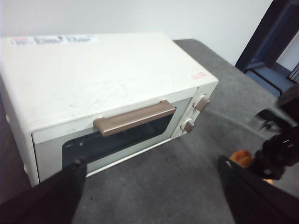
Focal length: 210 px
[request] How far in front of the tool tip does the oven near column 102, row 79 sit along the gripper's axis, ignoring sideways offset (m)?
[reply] 0.223 m
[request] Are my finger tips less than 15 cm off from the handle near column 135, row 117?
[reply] nope
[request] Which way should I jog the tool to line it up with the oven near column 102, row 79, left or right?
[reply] left
